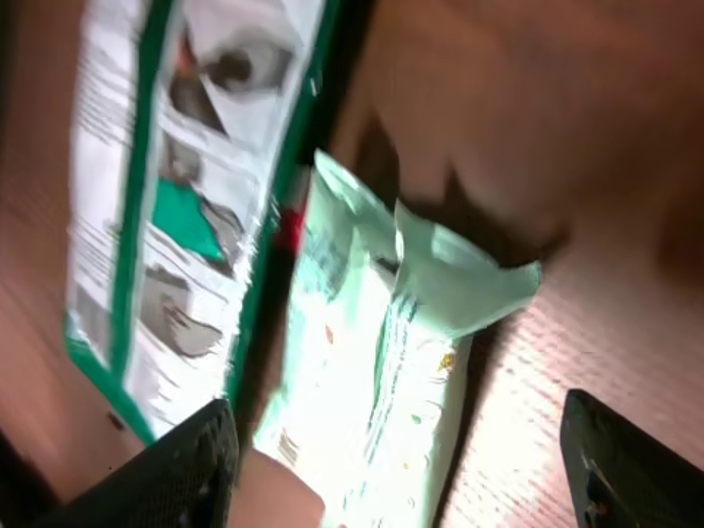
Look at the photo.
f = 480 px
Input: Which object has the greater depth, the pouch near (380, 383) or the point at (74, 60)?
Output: The point at (74, 60).
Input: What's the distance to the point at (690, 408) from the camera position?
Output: 11.7 centimeters.
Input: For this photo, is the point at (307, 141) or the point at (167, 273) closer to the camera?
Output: The point at (307, 141).
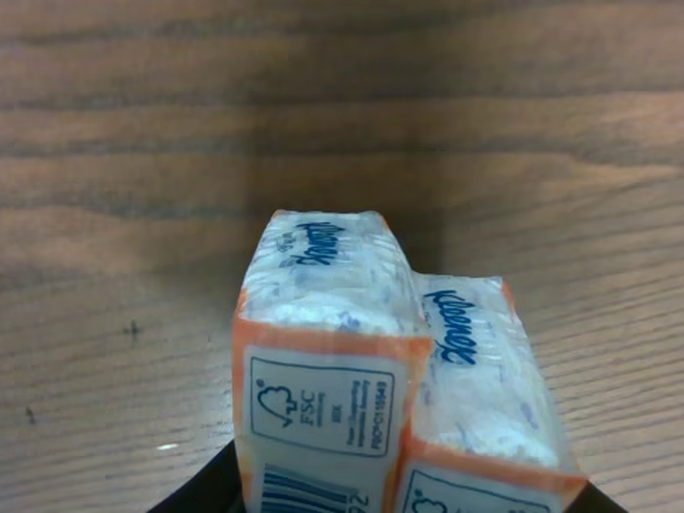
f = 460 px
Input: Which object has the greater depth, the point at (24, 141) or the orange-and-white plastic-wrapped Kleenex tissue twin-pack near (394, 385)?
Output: The point at (24, 141).
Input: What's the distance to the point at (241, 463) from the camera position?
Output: 6.5 centimeters.
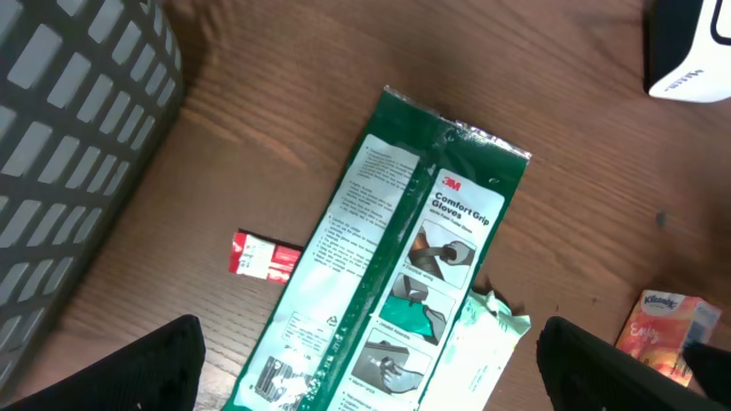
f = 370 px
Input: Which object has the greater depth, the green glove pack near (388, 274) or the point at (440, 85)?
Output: The point at (440, 85).
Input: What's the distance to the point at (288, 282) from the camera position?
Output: 29.3 centimeters.
